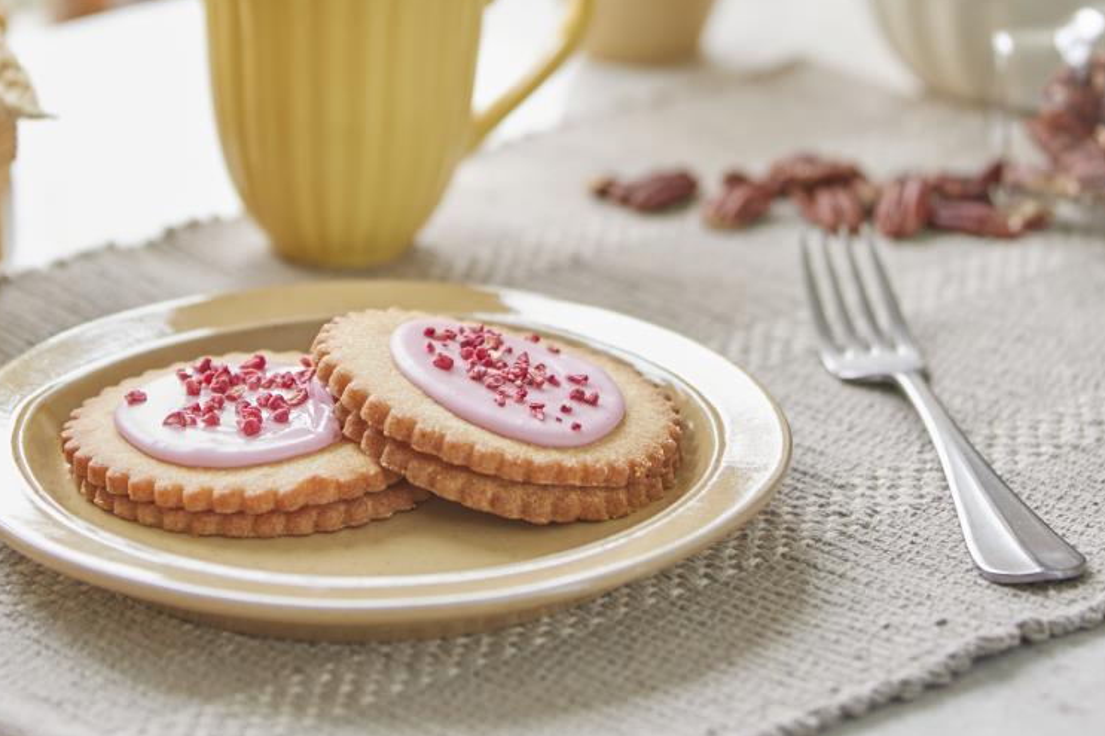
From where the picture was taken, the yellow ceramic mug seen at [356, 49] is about 1.13 m away.
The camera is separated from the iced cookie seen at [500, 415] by 0.96 m.
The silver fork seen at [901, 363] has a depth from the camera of 1.08 m.
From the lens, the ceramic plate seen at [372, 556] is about 0.96 m away.
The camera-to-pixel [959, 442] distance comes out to 1.03 m.
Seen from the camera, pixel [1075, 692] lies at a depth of 0.93 m.
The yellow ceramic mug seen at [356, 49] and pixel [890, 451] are 0.20 m apart.
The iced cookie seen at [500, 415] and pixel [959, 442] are 0.14 m apart.
